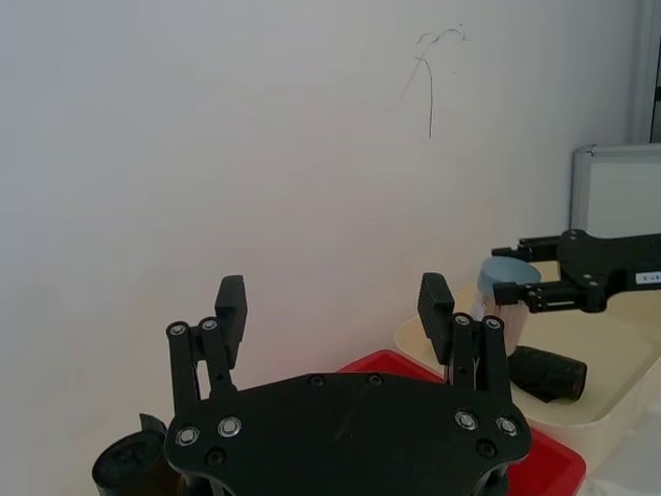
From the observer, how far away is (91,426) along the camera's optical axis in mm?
409

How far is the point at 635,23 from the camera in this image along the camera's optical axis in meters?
0.885

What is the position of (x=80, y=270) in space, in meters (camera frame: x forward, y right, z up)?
(0.379, -0.232, -0.021)

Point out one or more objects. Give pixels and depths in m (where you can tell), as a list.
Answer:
- tub (612,362): 0.538 m
- capped container (506,273)
- garbage bag (126,469): 0.257 m

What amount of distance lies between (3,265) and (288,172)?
286mm

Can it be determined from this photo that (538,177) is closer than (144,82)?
No

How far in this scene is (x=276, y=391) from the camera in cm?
10.8

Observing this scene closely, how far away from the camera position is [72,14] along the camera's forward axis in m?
0.344

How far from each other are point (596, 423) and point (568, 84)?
67.9 centimetres

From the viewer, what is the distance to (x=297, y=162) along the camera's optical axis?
489 mm

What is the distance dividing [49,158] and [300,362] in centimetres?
35.7

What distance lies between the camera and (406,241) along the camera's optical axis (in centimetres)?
61.2

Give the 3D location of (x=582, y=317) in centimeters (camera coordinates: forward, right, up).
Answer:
(64.2, 39.6, -11.0)

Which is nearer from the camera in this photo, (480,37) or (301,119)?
(301,119)

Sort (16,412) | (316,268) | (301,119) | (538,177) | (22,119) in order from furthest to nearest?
1. (538,177)
2. (316,268)
3. (301,119)
4. (16,412)
5. (22,119)

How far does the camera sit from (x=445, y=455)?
91mm

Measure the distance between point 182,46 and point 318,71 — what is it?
6.15 inches

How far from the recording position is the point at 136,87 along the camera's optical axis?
1.245ft
